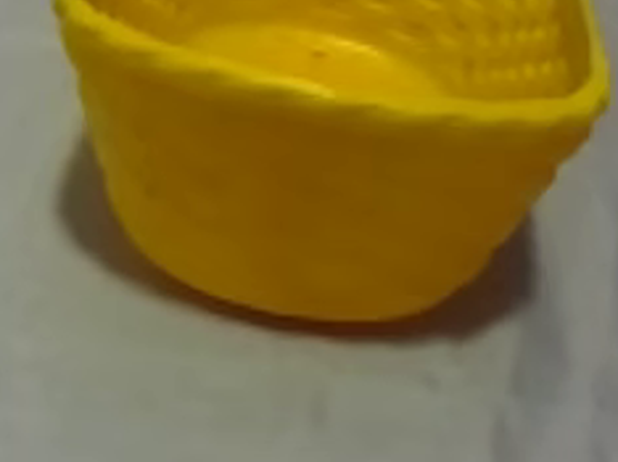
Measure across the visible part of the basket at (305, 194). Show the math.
Actual size ≈ 16.2 cm
Opposite edges: (83, 99), (608, 99)
Size in pixels = 608 - 83 = 525 px
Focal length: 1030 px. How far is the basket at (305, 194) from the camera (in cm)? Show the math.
Distance from the camera = focal length × actual size / size in pixels = 1030 × 16.2 / 525 = 31.8 cm
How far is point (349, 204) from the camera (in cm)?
30.4
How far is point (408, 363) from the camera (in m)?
0.358
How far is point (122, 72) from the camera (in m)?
0.281
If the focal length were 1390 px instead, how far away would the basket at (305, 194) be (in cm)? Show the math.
Distance from the camera = focal length × actual size / size in pixels = 1390 × 16.2 / 525 = 42.9 cm
